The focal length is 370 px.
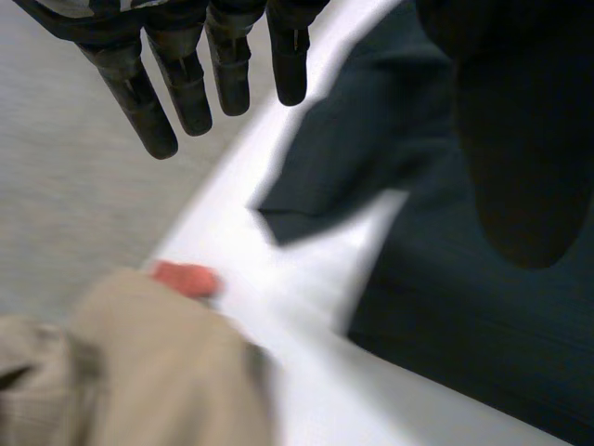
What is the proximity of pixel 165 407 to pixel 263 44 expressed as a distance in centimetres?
75.0

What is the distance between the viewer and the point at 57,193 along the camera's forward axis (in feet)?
2.07

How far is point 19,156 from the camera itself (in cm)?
59.6

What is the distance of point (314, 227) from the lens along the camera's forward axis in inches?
14.96

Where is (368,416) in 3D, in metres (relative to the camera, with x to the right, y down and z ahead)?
(0.047, 0.126, 0.239)

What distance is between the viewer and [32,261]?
629mm

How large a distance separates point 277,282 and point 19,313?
1.771 feet

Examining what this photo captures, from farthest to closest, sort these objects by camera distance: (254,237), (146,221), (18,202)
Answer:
(146,221) > (18,202) > (254,237)

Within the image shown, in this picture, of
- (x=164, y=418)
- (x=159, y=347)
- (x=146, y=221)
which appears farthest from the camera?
(x=146, y=221)

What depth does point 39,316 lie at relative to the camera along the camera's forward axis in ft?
2.13

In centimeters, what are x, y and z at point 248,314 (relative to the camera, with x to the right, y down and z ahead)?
(-5.2, 9.3, 38.3)

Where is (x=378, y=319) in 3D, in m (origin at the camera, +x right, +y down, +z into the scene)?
(0.060, 0.069, 0.271)

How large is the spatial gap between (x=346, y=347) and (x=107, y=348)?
21.4 centimetres

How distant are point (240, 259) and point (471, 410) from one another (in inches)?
12.33

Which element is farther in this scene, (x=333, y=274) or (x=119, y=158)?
(x=119, y=158)

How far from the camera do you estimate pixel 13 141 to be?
0.59m

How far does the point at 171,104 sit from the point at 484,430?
0.70 m

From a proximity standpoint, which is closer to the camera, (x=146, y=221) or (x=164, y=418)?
(x=164, y=418)

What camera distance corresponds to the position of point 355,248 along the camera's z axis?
0.33 meters

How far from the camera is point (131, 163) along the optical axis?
2.254ft

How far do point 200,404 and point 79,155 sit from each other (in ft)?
1.87

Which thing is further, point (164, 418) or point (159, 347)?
point (159, 347)

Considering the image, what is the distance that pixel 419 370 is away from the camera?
234mm
